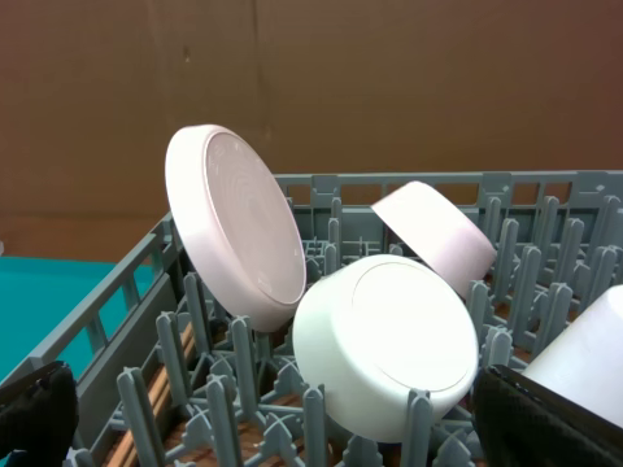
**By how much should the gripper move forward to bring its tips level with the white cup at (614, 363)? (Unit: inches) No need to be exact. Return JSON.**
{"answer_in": 3}

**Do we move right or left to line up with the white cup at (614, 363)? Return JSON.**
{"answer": "right"}

